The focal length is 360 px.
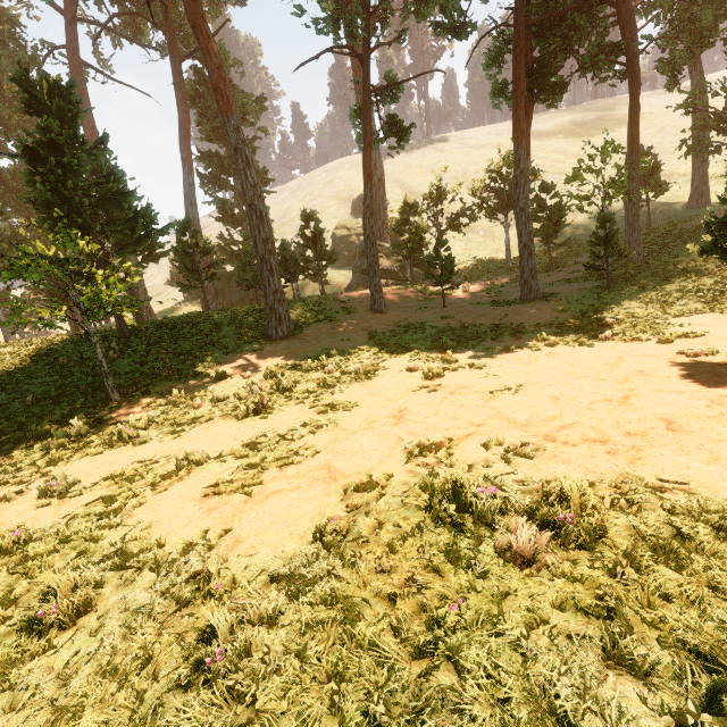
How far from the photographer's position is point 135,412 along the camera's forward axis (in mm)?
11016

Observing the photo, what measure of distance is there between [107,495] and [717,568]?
24.5ft

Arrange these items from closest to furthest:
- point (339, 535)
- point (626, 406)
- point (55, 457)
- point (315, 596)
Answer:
point (315, 596)
point (339, 535)
point (626, 406)
point (55, 457)

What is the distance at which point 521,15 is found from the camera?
16.9 metres

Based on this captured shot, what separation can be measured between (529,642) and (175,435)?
8719 mm

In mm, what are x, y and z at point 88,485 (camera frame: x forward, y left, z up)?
(6848, 5189, -2300)

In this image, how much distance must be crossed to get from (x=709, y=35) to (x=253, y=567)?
89.3 feet

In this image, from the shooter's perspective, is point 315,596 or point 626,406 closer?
point 315,596

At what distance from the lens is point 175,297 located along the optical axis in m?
54.1

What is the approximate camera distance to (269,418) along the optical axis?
8.80 meters

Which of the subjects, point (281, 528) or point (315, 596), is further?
point (281, 528)

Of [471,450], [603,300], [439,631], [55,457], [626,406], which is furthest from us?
[603,300]

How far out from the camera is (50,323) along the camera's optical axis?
33.1 ft

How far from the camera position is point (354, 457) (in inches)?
226

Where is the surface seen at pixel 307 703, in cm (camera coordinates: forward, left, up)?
(226, 35, -212)

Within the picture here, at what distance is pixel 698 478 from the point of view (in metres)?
3.75

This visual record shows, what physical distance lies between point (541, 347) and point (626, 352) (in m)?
2.35

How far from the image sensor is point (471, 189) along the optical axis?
30422 millimetres

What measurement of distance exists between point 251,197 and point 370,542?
48.8 ft

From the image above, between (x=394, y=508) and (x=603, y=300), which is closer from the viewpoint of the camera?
(x=394, y=508)

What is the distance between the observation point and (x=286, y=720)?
2.26 meters

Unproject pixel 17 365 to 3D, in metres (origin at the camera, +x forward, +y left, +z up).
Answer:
(17.12, 16.30, -0.08)

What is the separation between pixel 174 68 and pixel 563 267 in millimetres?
34635
